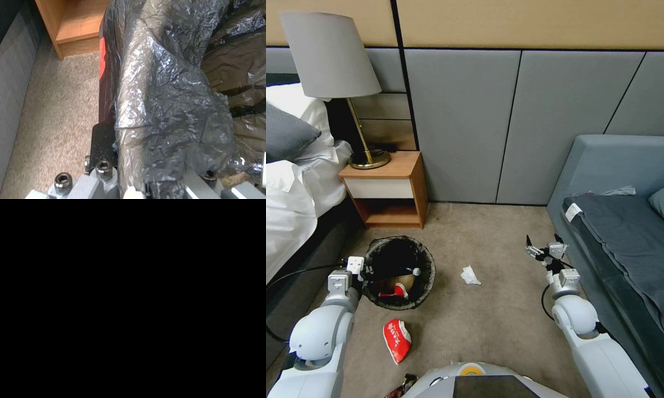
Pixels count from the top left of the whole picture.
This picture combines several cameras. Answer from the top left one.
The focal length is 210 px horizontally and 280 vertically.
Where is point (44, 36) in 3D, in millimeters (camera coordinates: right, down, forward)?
(-360, -192, 832)

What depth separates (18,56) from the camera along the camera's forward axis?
65.8cm

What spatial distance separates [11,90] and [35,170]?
0.206 meters

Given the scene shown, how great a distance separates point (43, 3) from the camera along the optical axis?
637mm

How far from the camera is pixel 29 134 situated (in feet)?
1.994

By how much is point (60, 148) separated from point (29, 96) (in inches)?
8.69

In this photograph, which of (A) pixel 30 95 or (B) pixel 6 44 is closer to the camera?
(B) pixel 6 44

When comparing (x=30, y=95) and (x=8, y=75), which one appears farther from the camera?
(x=30, y=95)

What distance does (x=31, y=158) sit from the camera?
1.857 feet

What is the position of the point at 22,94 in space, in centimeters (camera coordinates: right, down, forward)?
(-36.3, -1.1, 65.9)

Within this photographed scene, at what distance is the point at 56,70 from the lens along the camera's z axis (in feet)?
2.380

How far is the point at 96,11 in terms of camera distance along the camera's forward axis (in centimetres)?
74.0

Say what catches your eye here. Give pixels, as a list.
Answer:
- black liner (167, 85)

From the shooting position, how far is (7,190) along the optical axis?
20.79 inches

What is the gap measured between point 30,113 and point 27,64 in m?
0.145

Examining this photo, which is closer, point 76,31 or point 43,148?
point 43,148

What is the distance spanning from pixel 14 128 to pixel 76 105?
19.3cm

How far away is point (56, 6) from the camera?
28.25 inches
